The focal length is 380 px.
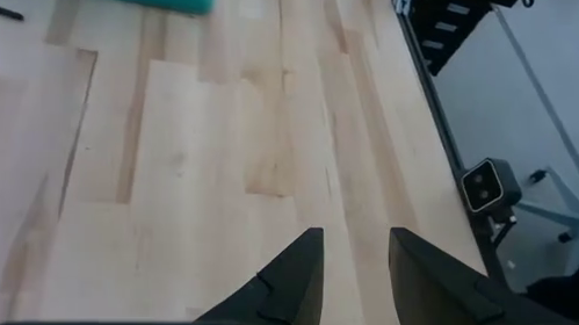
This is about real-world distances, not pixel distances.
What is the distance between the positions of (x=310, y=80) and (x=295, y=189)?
5.66 inches

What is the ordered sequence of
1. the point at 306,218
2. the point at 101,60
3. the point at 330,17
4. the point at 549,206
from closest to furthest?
the point at 306,218 → the point at 101,60 → the point at 330,17 → the point at 549,206

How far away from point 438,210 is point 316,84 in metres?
0.190

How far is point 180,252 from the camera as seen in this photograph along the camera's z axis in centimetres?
28.5

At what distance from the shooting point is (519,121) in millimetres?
1966

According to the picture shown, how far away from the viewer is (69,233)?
27.4 centimetres

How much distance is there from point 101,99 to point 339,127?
8.74 inches

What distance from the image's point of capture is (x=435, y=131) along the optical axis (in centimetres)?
43.5

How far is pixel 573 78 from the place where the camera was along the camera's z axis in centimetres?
239.0

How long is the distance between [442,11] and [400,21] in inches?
7.33

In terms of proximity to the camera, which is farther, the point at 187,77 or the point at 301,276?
the point at 187,77

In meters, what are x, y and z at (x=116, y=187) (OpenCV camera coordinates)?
(-0.132, 0.019, 0.300)

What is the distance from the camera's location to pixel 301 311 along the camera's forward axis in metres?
0.062

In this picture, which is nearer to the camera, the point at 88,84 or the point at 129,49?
the point at 88,84

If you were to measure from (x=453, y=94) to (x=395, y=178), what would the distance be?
5.715 feet

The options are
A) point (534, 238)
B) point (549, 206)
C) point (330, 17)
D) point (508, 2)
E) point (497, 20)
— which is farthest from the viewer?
point (497, 20)

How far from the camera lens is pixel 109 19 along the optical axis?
393mm

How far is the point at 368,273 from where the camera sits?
314 mm

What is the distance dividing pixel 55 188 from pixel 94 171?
0.093 feet

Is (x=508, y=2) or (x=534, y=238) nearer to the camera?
(x=508, y=2)

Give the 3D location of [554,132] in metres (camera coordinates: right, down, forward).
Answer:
(1.502, -0.170, 1.996)

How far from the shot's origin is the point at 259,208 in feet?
1.055

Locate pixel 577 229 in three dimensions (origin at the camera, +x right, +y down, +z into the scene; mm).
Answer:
(1232, 284, 1479)
